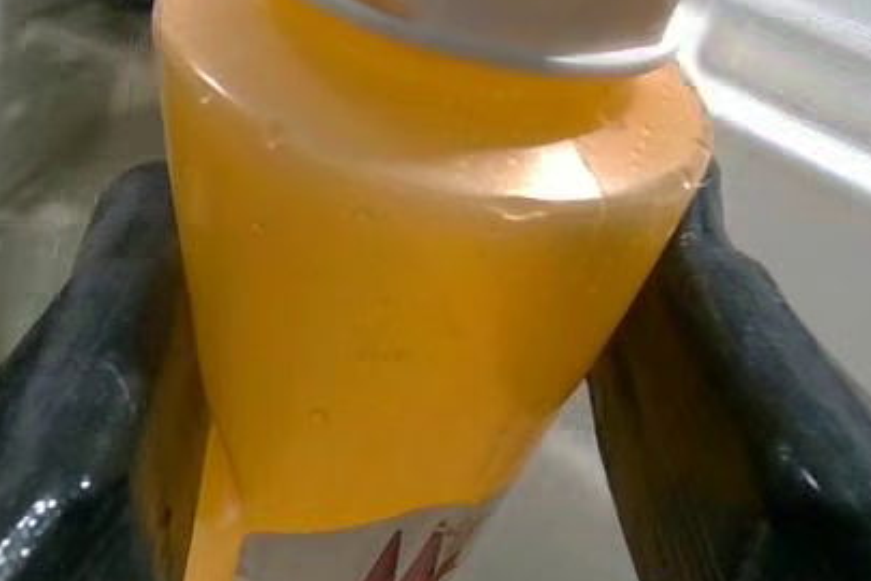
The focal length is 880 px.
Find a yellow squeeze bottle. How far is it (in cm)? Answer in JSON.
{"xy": [437, 125], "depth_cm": 6.0}
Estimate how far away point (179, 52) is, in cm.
6.3
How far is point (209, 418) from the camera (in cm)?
8.3
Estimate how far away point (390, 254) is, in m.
0.06
